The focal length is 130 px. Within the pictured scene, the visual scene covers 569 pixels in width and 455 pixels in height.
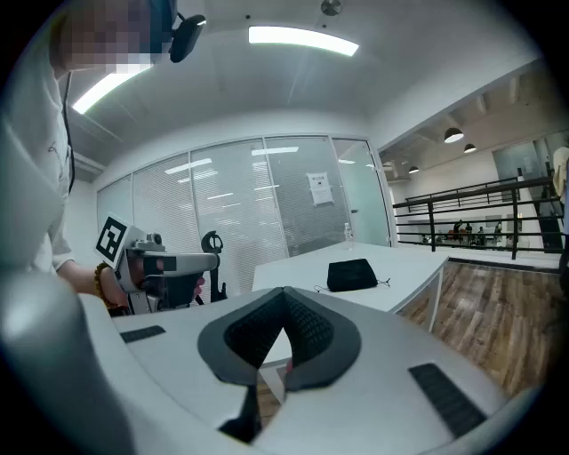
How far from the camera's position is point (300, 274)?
82.4 cm

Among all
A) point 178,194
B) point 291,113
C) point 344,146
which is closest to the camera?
point 178,194

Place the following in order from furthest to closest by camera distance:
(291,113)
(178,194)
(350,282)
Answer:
(291,113) → (178,194) → (350,282)

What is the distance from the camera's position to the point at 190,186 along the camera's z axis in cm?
154.2

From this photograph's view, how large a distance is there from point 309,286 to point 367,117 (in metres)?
3.235

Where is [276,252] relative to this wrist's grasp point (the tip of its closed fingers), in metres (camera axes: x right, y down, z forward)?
(-0.113, 0.308, 1.628)

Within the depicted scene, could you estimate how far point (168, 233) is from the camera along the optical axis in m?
1.466

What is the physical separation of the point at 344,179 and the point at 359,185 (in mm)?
365

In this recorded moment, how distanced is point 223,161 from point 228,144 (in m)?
0.272

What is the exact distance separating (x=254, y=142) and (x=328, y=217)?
1.511 m

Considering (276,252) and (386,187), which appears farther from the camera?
(386,187)

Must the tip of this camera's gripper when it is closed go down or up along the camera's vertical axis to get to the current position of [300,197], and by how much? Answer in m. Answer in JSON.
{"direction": "up", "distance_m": 0.432}

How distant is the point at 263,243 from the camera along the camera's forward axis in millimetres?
1708

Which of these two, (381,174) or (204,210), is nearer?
(204,210)

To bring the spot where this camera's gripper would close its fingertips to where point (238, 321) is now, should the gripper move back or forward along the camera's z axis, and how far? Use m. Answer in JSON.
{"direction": "back", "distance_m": 0.048}

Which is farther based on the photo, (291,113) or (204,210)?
(291,113)

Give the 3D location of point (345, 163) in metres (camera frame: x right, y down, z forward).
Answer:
(1.015, -1.037, 2.041)

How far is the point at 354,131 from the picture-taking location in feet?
6.627

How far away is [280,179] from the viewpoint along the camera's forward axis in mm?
1767

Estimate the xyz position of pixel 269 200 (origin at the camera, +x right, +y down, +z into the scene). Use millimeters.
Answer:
(-201, -327, 1734)

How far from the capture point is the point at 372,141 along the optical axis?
83.16 inches

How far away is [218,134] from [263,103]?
3.024ft

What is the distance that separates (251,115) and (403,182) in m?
4.868

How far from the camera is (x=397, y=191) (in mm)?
3618

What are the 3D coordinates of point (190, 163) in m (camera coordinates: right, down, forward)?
(-1.306, -0.850, 1.539)

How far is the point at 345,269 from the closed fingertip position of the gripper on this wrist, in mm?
716

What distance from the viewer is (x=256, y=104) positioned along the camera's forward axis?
1.715 m
